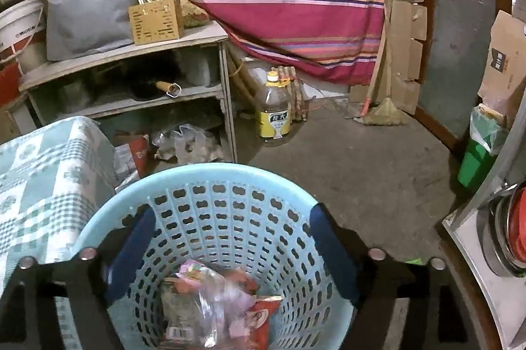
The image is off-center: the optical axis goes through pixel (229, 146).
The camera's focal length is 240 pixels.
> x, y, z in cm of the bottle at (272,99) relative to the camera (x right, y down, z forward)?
(17.3, -17.7, 98.8)
